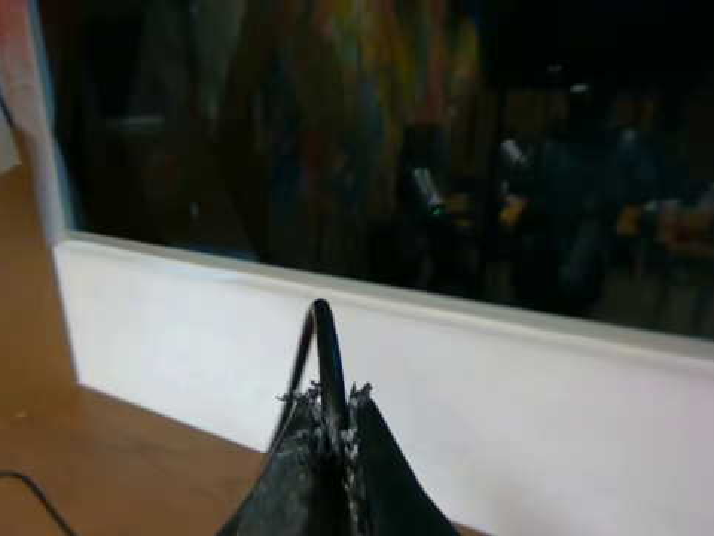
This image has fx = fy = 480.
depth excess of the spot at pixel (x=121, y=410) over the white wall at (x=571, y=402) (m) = 0.371
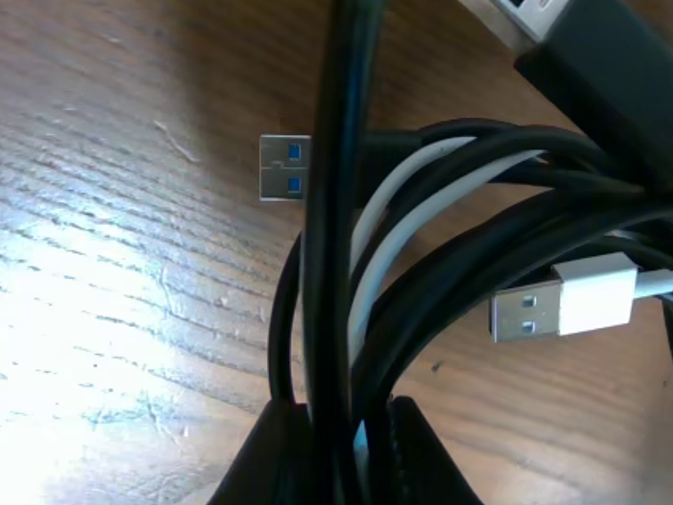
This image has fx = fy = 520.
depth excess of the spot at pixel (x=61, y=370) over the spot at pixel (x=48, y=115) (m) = 0.025
